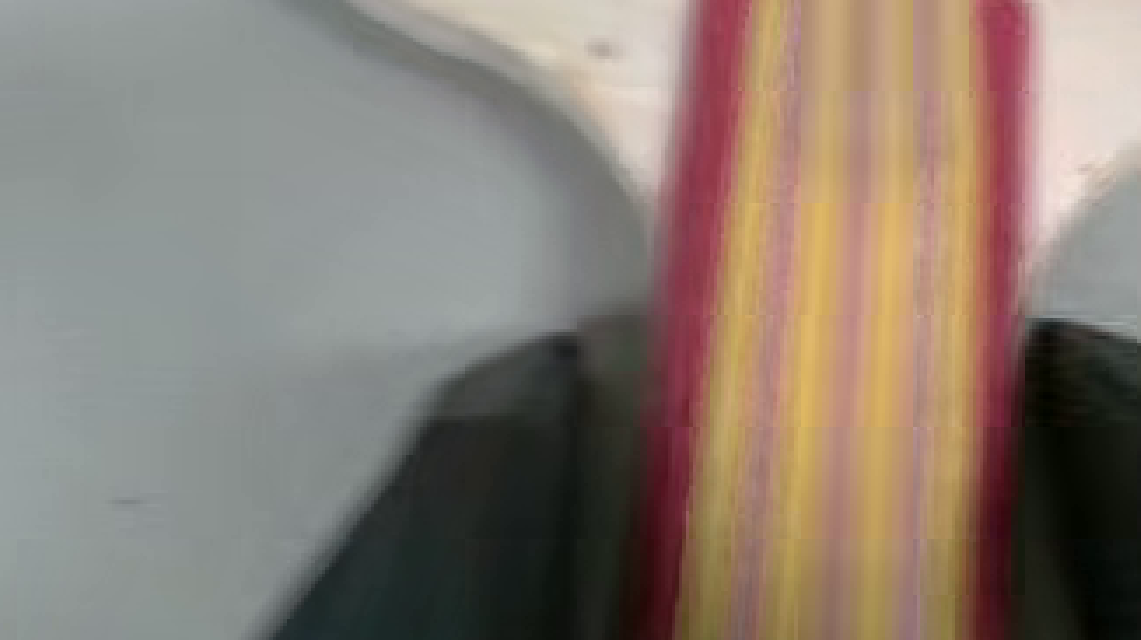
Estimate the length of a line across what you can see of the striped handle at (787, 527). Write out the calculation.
Actual span ≈ 2.2 cm
Edges: (645, 526), (1005, 531)
Span in pixels = sqrt((1005 - 645)^2 + (531 - 526)^2) = 360 px
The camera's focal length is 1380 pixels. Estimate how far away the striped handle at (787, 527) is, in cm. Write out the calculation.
Distance from the camera = focal length * actual span / span in pixels = 1380 * 2.2 / 360 = 8.4 cm
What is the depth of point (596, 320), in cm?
10.8
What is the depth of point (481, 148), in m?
0.12
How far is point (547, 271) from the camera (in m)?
0.11
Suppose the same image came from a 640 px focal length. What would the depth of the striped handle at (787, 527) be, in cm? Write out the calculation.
Distance from the camera = focal length * actual span / span in pixels = 640 * 2.2 / 360 = 3.9 cm
